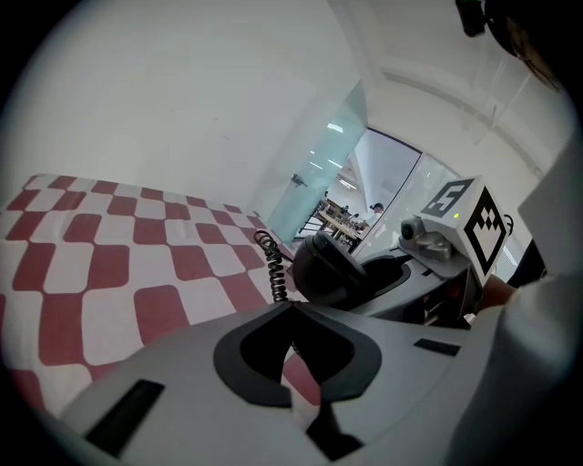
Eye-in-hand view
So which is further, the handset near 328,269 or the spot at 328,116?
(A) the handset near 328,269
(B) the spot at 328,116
(B)
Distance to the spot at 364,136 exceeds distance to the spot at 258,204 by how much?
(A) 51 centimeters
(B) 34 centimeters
(A)
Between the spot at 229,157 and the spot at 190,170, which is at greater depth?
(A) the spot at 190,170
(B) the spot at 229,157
(B)
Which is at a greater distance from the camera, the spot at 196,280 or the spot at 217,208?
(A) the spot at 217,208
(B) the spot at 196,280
(A)
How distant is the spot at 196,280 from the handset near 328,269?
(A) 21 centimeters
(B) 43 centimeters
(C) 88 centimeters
(A)
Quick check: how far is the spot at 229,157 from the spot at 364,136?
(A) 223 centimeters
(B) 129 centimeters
(A)
